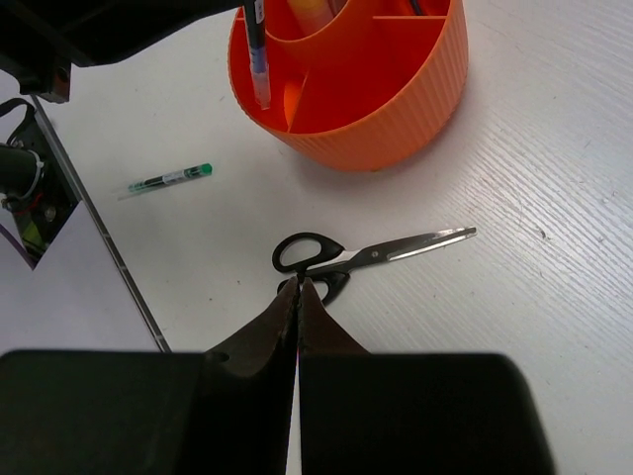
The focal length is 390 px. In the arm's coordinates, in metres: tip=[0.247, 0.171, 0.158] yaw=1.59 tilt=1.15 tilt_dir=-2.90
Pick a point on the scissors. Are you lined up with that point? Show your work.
Scissors: pixel (330, 267)
Going straight down, the gripper lands at: (400, 305)
Offset right in the picture ≈ -0.052 m
Offset up in the picture ≈ 0.030 m
Picture right, in the arm's axes = (cos(yaw), sin(yaw)) = (cos(1.59), sin(1.59)) = (-0.019, 1.000)
Picture up, in the arm's axes = (-sin(yaw), cos(yaw)) = (-1.000, -0.019)
Move = offset right · picture right + offset up · picture up = -0.052 · (-0.019, 1.000) + 0.030 · (-1.000, -0.019) = (-0.029, -0.053) m
Target = tip + move = (0.247, 0.171) + (-0.029, -0.053) = (0.218, 0.118) m
Length of the move = √((-0.029)² + (-0.053)²) = 0.060 m
Lined up (within 0.02 m)? 0.060 ≥ 0.02, so no
